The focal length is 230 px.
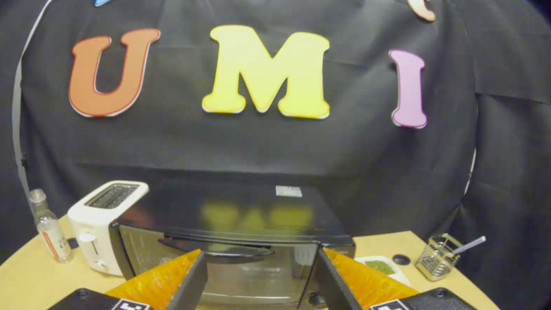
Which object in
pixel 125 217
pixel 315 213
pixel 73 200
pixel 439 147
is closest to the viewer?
pixel 125 217

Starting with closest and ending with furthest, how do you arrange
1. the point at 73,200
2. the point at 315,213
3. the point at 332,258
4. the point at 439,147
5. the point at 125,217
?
the point at 332,258
the point at 125,217
the point at 315,213
the point at 73,200
the point at 439,147

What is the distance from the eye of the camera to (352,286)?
92mm

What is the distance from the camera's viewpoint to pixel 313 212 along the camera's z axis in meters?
0.35

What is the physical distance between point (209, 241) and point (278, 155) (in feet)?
1.37

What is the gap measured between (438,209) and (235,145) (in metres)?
0.85

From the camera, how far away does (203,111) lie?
0.59 m

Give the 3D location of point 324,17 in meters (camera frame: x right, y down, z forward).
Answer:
(0.164, -0.516, 0.594)

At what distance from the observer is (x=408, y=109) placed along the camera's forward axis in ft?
2.13

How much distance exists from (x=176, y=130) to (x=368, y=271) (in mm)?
599

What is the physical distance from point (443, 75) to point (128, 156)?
114.8 centimetres

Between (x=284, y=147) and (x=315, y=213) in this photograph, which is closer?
(x=315, y=213)

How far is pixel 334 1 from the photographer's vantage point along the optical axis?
1.920 feet

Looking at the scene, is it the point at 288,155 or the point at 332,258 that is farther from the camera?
the point at 288,155

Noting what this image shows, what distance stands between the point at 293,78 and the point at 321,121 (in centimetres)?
16.0

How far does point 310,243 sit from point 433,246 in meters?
0.41

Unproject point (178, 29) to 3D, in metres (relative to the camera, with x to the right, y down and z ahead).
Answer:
(-0.281, -0.435, 0.528)

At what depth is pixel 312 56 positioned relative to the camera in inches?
24.03

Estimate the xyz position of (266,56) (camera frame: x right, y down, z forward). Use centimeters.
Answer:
(-2.3, -32.4, 59.2)

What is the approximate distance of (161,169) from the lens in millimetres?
589

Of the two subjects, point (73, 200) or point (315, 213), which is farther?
point (73, 200)

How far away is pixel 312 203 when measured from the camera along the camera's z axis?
39.0cm

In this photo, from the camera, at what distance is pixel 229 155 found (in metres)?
0.62
